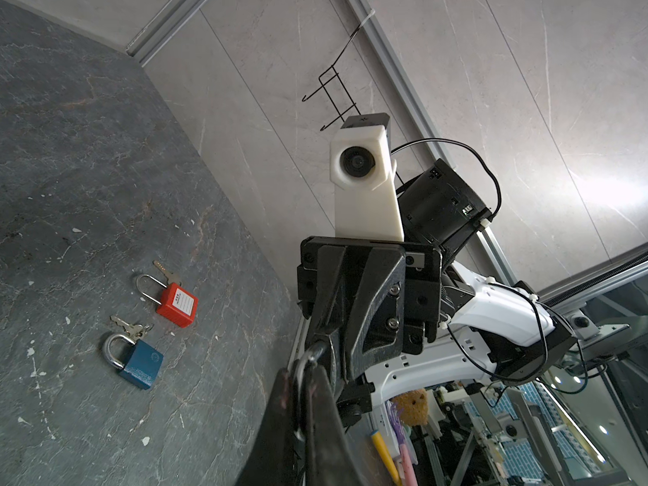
The spot at column 225, row 37 is at a depth of 62.2 cm.
Seen from the camera, of the spot at column 340, row 346 and the spot at column 503, row 123 the further one is the spot at column 503, row 123.
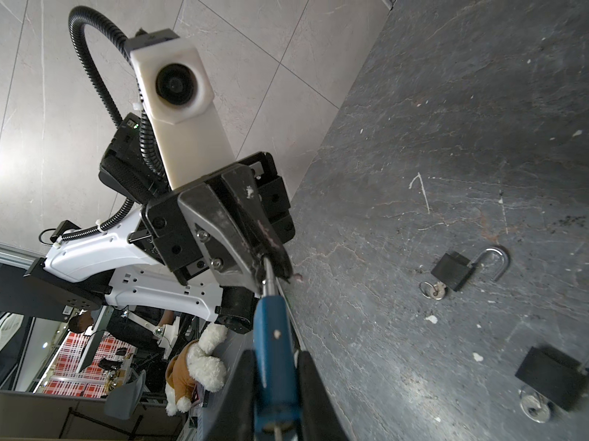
The spot at column 290, row 120 is at a depth of 71.7 cm.
Seen from the camera, of the spot at column 235, row 31 and the spot at column 141, row 296 the further one is the spot at column 235, row 31.
